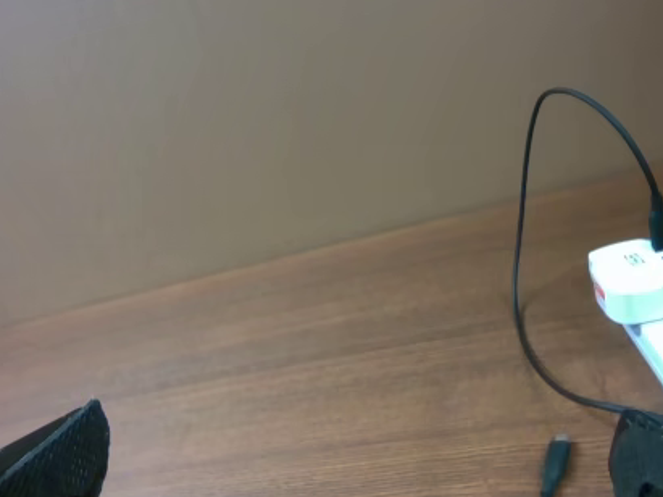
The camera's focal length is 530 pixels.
What's the z-distance of the spot at 186,349 from the camera? Use centimetres.
55.0 centimetres

How far off is the spot at 334,228 from the charger located at 646,284? Use centimetres.
39.7 centimetres

closest to cam between the charger located at 646,284 and the spot at 387,336?
The charger located at 646,284

Is the spot at 533,70 farther from the camera than the spot at 334,228, or is it the other way around?
The spot at 334,228

Please identify which of the spot at 591,430 and the spot at 187,181 is nearest the camera.
The spot at 591,430

